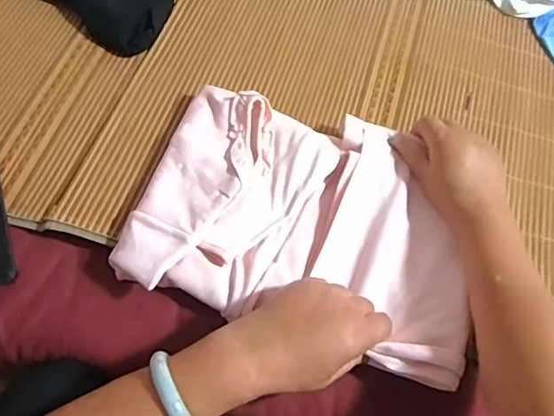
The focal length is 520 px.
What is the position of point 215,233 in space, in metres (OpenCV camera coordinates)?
(-0.059, 0.024, 0.499)

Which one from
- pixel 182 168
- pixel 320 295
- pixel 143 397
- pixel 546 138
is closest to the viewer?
pixel 143 397

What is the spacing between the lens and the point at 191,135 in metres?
0.547

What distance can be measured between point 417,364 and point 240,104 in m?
0.309

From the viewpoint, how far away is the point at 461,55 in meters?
0.684

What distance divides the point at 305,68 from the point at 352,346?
0.376 metres

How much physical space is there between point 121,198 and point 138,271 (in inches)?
3.88

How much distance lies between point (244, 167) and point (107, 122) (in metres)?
0.172

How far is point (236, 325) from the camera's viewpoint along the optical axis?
1.355 feet

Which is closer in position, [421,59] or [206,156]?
[206,156]

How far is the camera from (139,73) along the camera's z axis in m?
0.612

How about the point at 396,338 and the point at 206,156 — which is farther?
the point at 206,156

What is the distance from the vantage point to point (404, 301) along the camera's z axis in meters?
0.494

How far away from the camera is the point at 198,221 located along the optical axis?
1.611 feet

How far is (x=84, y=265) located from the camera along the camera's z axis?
507 millimetres

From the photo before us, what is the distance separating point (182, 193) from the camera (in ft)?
1.689

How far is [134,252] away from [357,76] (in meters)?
0.354

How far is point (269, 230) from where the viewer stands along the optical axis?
1.676 feet

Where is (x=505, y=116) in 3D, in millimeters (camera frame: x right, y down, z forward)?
(278, -111, 642)

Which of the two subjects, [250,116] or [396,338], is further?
[250,116]

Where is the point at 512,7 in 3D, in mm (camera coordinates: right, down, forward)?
(327, -279, 733)

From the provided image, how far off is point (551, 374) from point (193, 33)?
1.718 feet

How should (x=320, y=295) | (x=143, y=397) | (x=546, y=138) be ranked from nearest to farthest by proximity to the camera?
(x=143, y=397), (x=320, y=295), (x=546, y=138)
